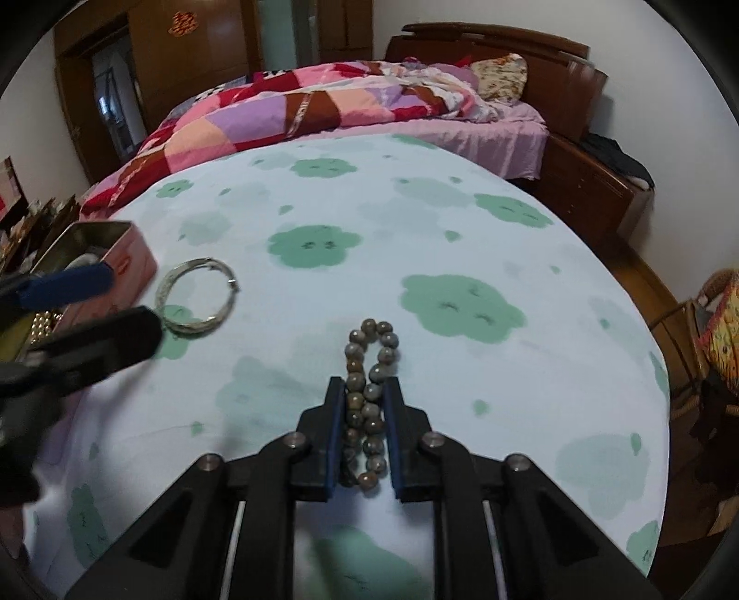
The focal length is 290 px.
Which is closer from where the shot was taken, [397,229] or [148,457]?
[148,457]

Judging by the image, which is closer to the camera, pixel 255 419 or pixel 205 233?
pixel 255 419

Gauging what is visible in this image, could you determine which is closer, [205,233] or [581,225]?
[205,233]

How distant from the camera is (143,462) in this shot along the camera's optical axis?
0.329 feet

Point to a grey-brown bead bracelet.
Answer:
(370,365)

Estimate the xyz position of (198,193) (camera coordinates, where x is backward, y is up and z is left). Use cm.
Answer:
(-25.1, 13.3, 17.7)

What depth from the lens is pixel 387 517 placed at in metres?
0.091

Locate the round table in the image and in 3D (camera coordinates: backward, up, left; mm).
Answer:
(416, 222), at (-195, 67, -40)

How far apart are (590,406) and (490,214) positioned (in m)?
0.158

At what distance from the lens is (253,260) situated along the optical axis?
183mm

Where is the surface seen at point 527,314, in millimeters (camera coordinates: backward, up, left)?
(-142, 0, -95)

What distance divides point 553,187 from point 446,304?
1421mm

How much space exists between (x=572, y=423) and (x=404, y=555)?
9.8 centimetres

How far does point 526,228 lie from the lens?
0.608 ft

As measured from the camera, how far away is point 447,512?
0.165 ft

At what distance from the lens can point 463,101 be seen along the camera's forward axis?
2.775 ft

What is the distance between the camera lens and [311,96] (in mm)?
721

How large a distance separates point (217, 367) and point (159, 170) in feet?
2.692

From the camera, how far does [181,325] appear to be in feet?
0.497
